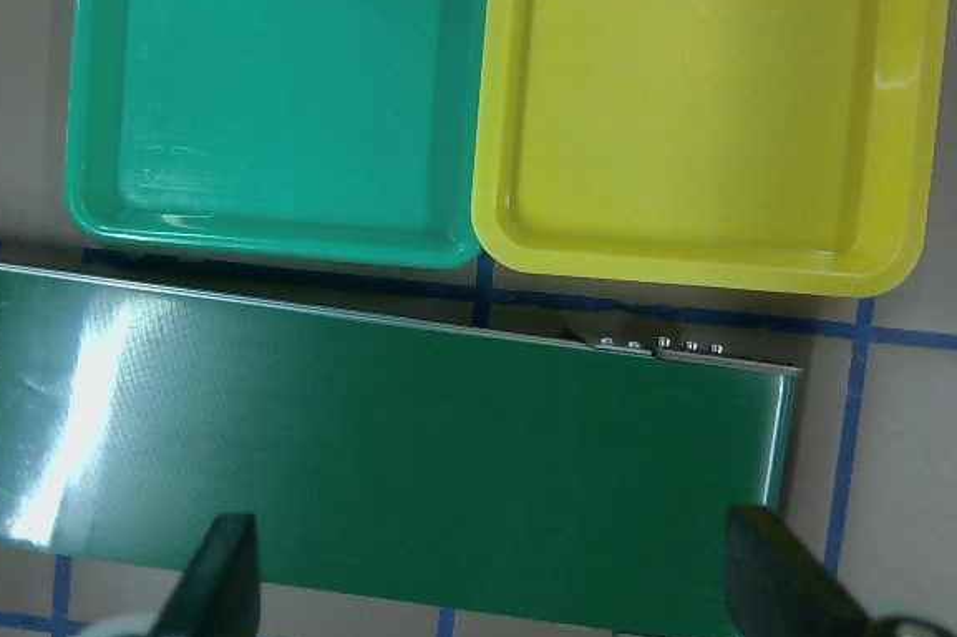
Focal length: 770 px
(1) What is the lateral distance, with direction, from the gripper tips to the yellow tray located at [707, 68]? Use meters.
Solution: 0.158 metres right.
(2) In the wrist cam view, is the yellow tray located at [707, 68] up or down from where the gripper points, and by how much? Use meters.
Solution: 0.140 metres up.
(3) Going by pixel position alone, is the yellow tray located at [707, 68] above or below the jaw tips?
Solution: Above.
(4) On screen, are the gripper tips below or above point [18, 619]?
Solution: Above.
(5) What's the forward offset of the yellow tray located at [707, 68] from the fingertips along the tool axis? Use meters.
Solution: 0.325 metres.
